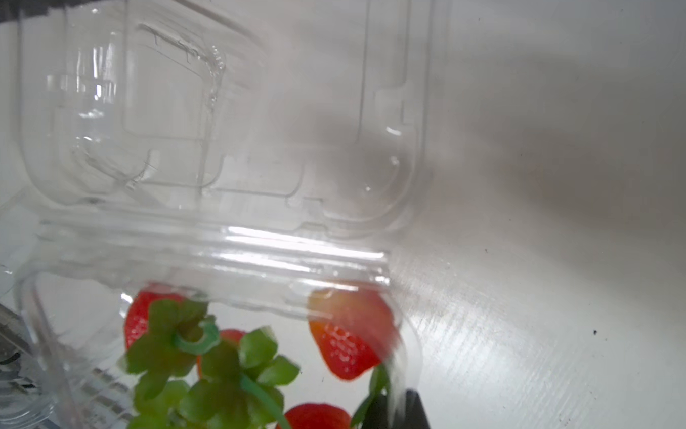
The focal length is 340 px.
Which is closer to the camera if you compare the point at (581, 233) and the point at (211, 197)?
The point at (581, 233).

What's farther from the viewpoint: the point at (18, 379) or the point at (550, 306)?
The point at (18, 379).

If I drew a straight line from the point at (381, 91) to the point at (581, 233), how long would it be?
118 millimeters.

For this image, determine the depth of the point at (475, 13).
155 millimeters.

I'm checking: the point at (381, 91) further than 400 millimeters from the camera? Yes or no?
No.

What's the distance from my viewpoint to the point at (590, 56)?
142 millimeters.

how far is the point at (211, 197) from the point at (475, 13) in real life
171 millimeters.

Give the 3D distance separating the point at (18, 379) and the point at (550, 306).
382 millimeters.

